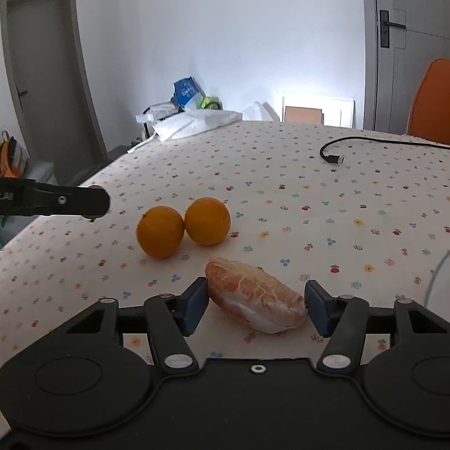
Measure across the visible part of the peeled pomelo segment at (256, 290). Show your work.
Physical span: about 2.8 cm
Endpoints: (239, 322), (267, 273)
Span in pixels = sqrt((267 - 239)^2 + (322 - 273)^2) = 56 px
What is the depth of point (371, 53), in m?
1.220
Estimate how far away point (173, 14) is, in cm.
147.0
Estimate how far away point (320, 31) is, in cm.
126.8
